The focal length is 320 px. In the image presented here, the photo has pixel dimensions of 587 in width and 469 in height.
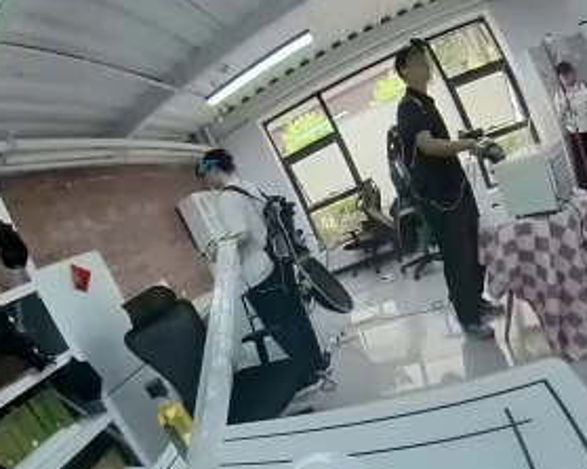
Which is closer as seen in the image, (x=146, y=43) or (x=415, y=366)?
(x=415, y=366)

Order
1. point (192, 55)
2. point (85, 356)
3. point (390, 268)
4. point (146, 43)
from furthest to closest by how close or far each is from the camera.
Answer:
point (390, 268) → point (192, 55) → point (146, 43) → point (85, 356)

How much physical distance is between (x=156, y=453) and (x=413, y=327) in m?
2.179

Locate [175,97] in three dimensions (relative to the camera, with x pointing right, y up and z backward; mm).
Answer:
(-1131, 1466, -3172)

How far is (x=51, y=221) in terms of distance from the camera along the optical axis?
2249 millimetres

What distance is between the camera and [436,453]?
400 millimetres

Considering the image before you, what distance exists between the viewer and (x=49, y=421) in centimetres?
122.2

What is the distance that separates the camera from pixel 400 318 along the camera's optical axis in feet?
9.256

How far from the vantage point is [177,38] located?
2622 mm

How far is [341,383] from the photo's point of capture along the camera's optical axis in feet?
7.084

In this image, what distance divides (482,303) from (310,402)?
4.578ft

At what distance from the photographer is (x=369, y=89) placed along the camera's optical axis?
4965 mm

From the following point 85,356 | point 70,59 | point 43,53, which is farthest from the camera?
point 70,59

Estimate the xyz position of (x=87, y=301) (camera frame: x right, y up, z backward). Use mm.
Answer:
(-1239, -370, -1641)

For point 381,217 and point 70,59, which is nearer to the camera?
point 70,59

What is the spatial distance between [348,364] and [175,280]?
6.902 feet

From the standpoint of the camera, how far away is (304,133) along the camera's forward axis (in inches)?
206.56

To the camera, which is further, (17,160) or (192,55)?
(192,55)

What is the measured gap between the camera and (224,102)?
181.15 inches

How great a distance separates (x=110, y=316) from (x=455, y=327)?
2451mm

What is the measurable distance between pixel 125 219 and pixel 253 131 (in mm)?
2688

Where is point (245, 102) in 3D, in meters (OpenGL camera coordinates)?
(-0.658, 2.047, -4.933)

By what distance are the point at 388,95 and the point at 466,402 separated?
16.835 ft
